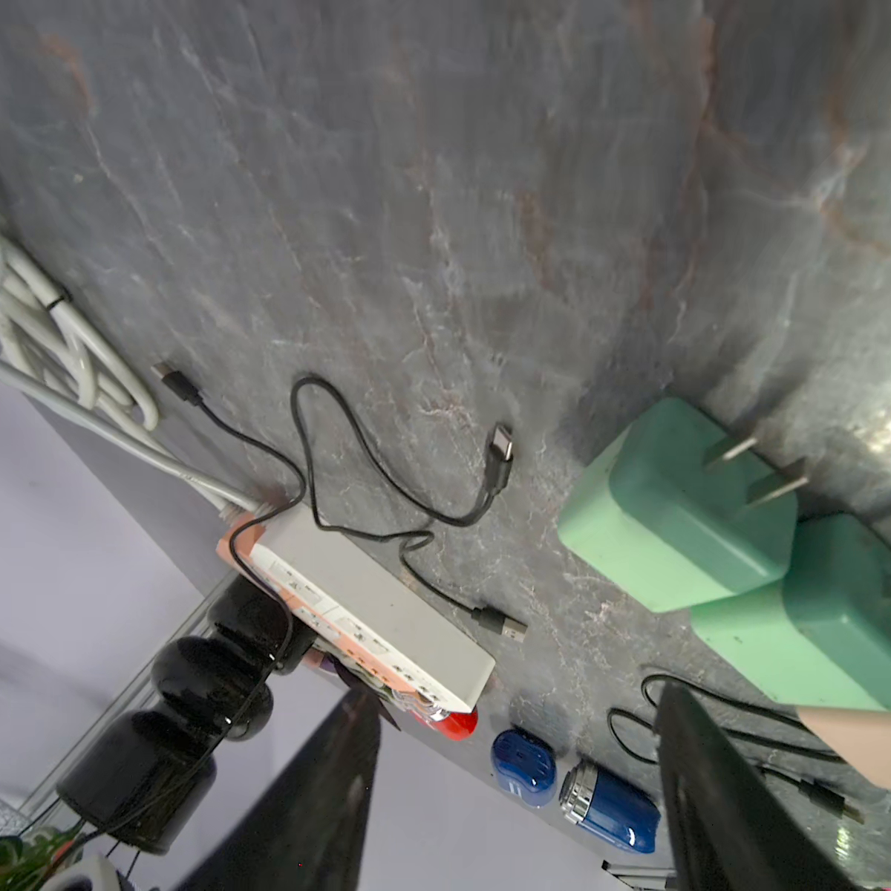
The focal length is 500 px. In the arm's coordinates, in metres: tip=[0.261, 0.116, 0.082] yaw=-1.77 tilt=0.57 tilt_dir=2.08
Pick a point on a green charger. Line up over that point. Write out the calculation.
Green charger: at (681, 511)
Where the gripper would land: (600, 520)
Gap right in the image: about 0.017 m
Gap up in the image: about 0.013 m
Image right, in the arm's axes = (cos(yaw), sin(yaw)) = (cos(-1.77), sin(-1.77)) = (-0.198, -0.980)
Image up, in the arm's axes = (-sin(yaw), cos(yaw)) = (0.980, -0.198)
Move = gap right * image right + gap up * image up = 0.017 * (-0.198, -0.980) + 0.013 * (0.980, -0.198) = (0.009, -0.019) m
Target = tip + move = (0.261, 0.116) + (0.009, -0.019) = (0.270, 0.097) m
Length of the move = sqrt(0.009^2 + (-0.019)^2) = 0.021 m
Lined up before moving (within 0.02 m)? 0.021 >= 0.02, so no
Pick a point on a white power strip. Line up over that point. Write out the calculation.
White power strip: at (344, 595)
Where the gripper would land: (600, 520)
Gap right in the image: about -0.132 m
Gap up in the image: about -0.162 m
Image right, in the arm's axes = (cos(yaw), sin(yaw)) = (cos(-1.77), sin(-1.77)) = (-0.198, -0.980)
Image up, in the arm's axes = (-sin(yaw), cos(yaw)) = (0.980, -0.198)
Move = gap right * image right + gap up * image up = -0.132 * (-0.198, -0.980) + (-0.162) * (0.980, -0.198) = (-0.133, 0.161) m
Target = tip + move = (0.261, 0.116) + (-0.133, 0.161) = (0.128, 0.277) m
Length of the move = sqrt((-0.133)^2 + 0.161^2) = 0.209 m
Lined up before moving (within 0.02 m)? 0.209 >= 0.02, so no
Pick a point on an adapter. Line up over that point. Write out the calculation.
Adapter: at (844, 638)
Where the gripper would land: (600, 520)
Gap right in the image: about 0.057 m
Gap up in the image: about -0.007 m
Image right, in the arm's axes = (cos(yaw), sin(yaw)) = (cos(-1.77), sin(-1.77)) = (-0.198, -0.980)
Image up, in the arm's axes = (-sin(yaw), cos(yaw)) = (0.980, -0.198)
Move = gap right * image right + gap up * image up = 0.057 * (-0.198, -0.980) + (-0.007) * (0.980, -0.198) = (-0.018, -0.054) m
Target = tip + move = (0.261, 0.116) + (-0.018, -0.054) = (0.243, 0.062) m
Length of the move = sqrt((-0.018)^2 + (-0.054)^2) = 0.057 m
Lined up before moving (within 0.02 m)? 0.057 >= 0.02, so no
